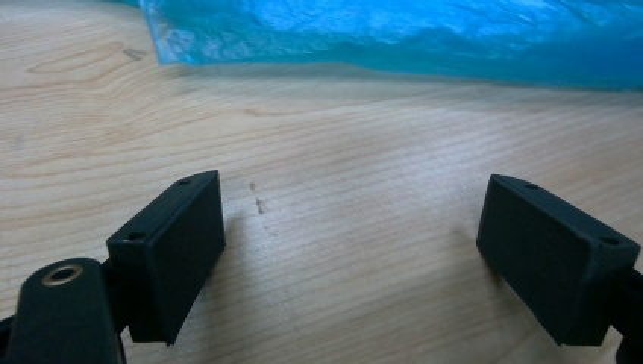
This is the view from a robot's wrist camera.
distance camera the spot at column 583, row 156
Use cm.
11.6 cm.
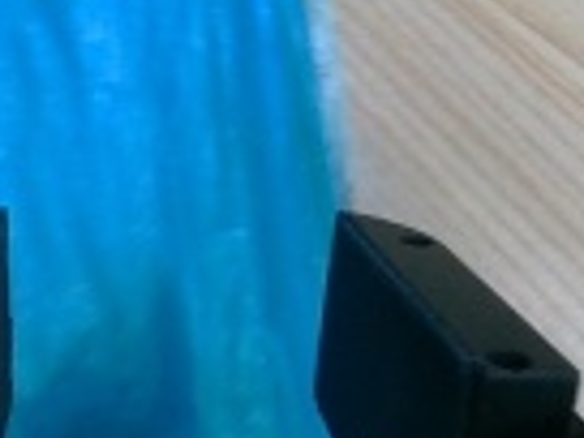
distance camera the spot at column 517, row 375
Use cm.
7.5 cm.
